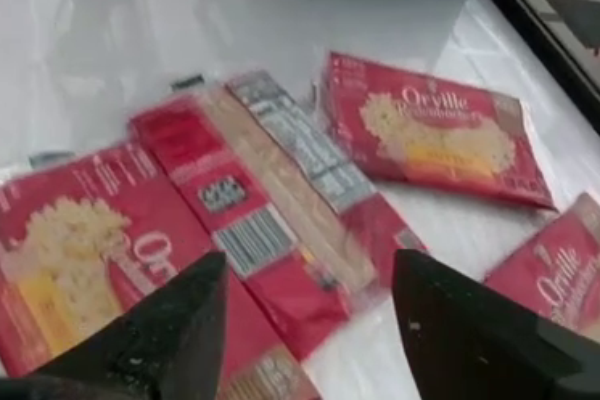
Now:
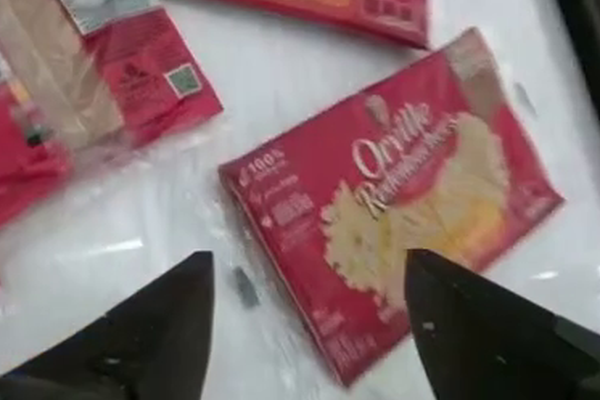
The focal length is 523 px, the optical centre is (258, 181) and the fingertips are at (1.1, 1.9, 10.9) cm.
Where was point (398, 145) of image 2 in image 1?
[565, 281]
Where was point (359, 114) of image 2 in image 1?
[533, 259]
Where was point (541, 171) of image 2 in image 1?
out of view
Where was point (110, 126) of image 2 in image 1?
[371, 275]
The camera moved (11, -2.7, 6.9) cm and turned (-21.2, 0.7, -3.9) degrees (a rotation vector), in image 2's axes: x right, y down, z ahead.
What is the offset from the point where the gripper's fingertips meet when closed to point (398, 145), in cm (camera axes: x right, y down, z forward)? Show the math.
In image 1: (565, 281)
Lens distortion: small
Corrected for the turn = (565, 281) rotated by (21.2, -0.7, 3.9) degrees = (553, 106)
Parallax in x = 553 − 398 = 155 px
Pixels from centre = 553 − 258 = 295 px
Depth = (focal length × move right − pixels from centre × move ahead) / parallax = (523 × 11 − 295 × 6.9) / 155 = (5753 − 2035.5) / 155 = 3717.5 / 155 = 24.0 cm
Right of the camera = (x − centre x) × depth / focal length = (398 − 258) × 24.0 / 523 = 6.4 cm
Down from the camera = (y − centre y) × depth / focal length = (145 − 181) × 24.0 / 523 = -1.7 cm
From the fingertips = (right, down, depth) − fingertips = (6.4, -1.7, 24.0) − (1.1, 1.9, 10.9) = (5.3, -3.6, 13.1) cm
If I closed now, would that point be between the fingertips? no
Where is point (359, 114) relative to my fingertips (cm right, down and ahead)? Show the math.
In image 1: (533, 259)
Lens distortion: small
Corrected for the turn = (533, 259) rotated by (21.2, -0.7, 3.9) degrees = (528, 82)
Parallax in x = 528 − 359 = 169 px
Pixels from centre = 528 − 258 = 270 px
Depth = (focal length × move right − pixels from centre × move ahead) / parallax = (523 × 11 − 270 × 6.9) / 169 = (5753 − 1863) / 169 = 3890 / 169 = 23.0 cm
Right of the camera = (x − centre x) × depth / focal length = (359 − 258) × 23.0 / 523 = 4.4 cm
Down from the camera = (y − centre y) × depth / focal length = (114 − 181) × 23.0 / 523 = -2.9 cm
From the fingertips = (right, down, depth) − fingertips = (4.4, -2.9, 23.0) − (1.1, 1.9, 10.9) = (3.3, -4.8, 12.1) cm
If I closed now, would that point be between the fingertips? no
